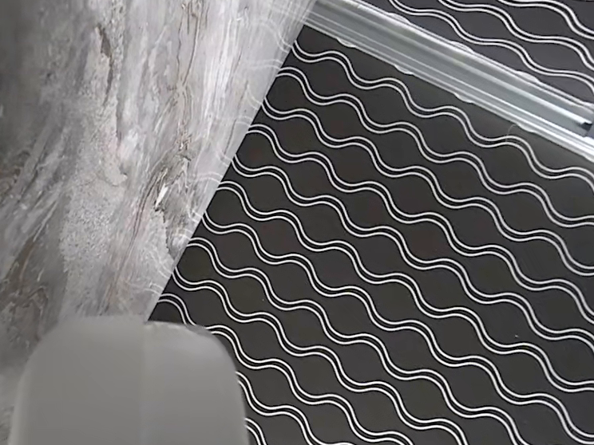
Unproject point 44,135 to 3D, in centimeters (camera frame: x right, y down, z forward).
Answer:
(-8.0, -2.7, 15.9)

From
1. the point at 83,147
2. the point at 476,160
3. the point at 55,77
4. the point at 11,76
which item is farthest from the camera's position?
the point at 476,160

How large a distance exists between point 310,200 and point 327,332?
16.4cm

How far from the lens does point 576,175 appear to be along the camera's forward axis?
0.795m

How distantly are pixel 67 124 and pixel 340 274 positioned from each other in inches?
23.39

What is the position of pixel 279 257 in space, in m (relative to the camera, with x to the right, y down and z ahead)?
(-0.030, 0.045, 0.739)

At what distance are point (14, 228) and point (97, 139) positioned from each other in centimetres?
5.3

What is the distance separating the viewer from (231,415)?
8.5cm

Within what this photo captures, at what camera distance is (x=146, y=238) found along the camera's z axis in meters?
0.390

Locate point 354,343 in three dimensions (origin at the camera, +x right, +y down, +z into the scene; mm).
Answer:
(64, 146, 732)

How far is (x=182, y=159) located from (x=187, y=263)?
0.365 meters

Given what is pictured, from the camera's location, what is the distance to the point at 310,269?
741mm

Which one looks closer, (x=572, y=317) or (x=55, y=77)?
(x=55, y=77)

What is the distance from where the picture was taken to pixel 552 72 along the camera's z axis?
2.378 ft

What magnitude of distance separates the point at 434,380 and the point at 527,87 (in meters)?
0.344

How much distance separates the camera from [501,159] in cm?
78.6

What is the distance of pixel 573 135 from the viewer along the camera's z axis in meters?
0.792

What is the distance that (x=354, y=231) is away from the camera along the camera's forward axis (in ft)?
2.476

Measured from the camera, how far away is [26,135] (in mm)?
147

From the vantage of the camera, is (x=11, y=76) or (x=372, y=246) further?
(x=372, y=246)

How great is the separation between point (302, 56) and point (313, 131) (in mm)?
96

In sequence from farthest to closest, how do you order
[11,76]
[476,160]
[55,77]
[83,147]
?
1. [476,160]
2. [83,147]
3. [55,77]
4. [11,76]

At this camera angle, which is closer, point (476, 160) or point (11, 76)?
point (11, 76)
